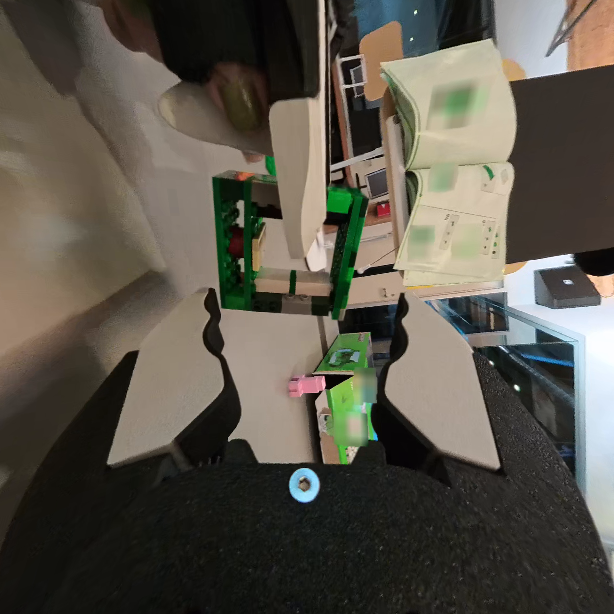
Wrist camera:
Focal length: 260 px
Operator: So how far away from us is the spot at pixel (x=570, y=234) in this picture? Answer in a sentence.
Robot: The distance between the lens and the spot at pixel (x=570, y=234) is 43.7 centimetres.
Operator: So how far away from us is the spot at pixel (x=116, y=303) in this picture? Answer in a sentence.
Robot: The distance between the lens and the spot at pixel (x=116, y=303) is 11.6 centimetres.
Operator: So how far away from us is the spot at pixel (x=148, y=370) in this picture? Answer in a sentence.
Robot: The distance between the lens and the spot at pixel (x=148, y=370) is 7.8 centimetres.
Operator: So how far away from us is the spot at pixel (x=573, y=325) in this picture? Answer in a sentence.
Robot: The distance between the lens and the spot at pixel (x=573, y=325) is 237.1 centimetres.
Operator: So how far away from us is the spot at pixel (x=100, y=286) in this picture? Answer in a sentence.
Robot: The distance between the lens and the spot at pixel (x=100, y=286) is 11.1 centimetres.
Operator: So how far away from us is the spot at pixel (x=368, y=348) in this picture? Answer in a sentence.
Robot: The distance between the lens and the spot at pixel (x=368, y=348) is 51.3 centimetres.
